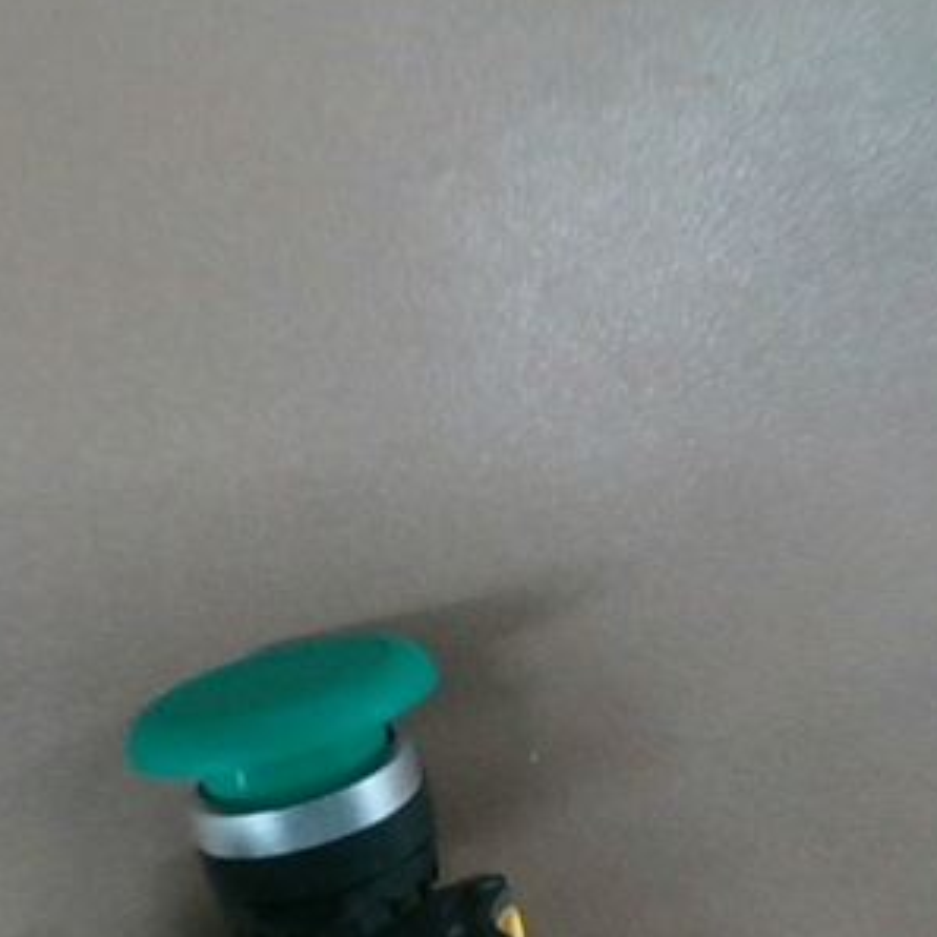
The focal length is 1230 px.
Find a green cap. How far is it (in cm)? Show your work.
Position in the image: (282, 724)
Endpoints: (156, 775), (433, 668)
Apparent size = √((433 - 156)² + (775 - 668)²) = 297 px
Physical size ≈ 3.6 cm
Distance = focal length × physical size / apparent size = 1230 × 3.6 / 297 = 14.9 cm
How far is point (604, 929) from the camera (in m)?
0.173
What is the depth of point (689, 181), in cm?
16.1
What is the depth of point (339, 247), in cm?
16.3
